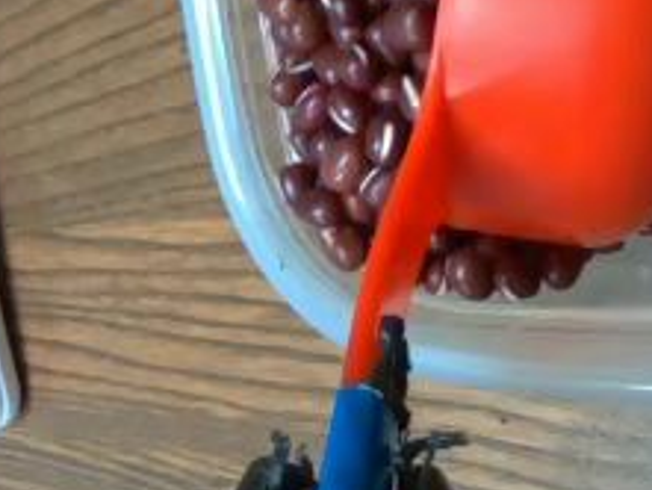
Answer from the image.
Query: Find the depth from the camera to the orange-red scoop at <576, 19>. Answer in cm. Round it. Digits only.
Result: 10
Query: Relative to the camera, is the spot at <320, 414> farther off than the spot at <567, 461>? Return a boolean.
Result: true
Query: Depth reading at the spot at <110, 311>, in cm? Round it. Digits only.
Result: 29
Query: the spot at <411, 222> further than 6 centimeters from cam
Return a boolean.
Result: true
